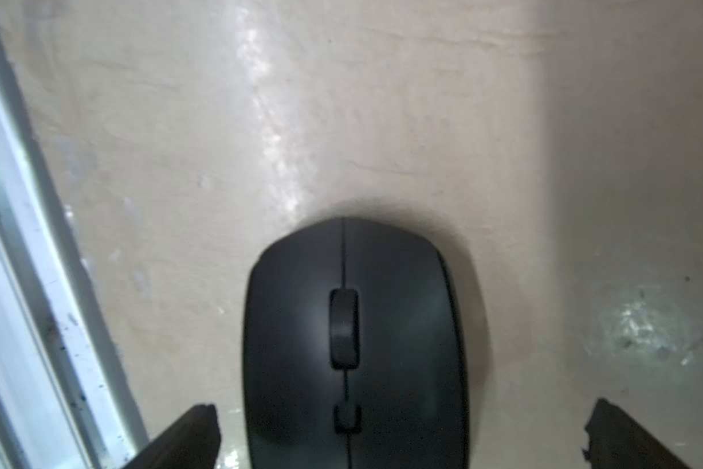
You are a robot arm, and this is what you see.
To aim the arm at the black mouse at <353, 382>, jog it 1.3 cm left and 1.1 cm up.
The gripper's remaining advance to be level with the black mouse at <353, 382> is 0.6 cm.
